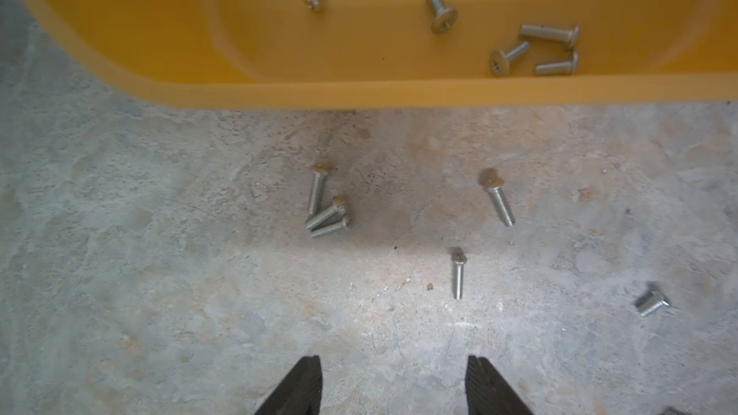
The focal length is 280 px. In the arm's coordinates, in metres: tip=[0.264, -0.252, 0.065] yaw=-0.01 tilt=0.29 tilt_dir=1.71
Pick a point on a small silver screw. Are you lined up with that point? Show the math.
Small silver screw: at (444, 12)
Spot straight below the gripper: (401, 284)
Error right in the picture ≈ 0.017 m
Error up in the picture ≈ 0.117 m
Picture right, in the arm's axes = (cos(yaw), sin(yaw)) = (cos(-0.01), sin(-0.01)) = (1.000, -0.010)
Picture up, in the arm's axes = (-sin(yaw), cos(yaw)) = (0.010, 1.000)
Move = error right × picture right + error up × picture up = 0.017 × (1.000, -0.010) + 0.117 × (0.010, 1.000) = (0.018, 0.117) m
Target = tip + move = (0.264, -0.252) + (0.018, 0.117) = (0.282, -0.135) m
Length of the move = √(0.018² + 0.117²) = 0.118 m
Lined up (within 0.02 m)? 0.118 ≥ 0.02, so no
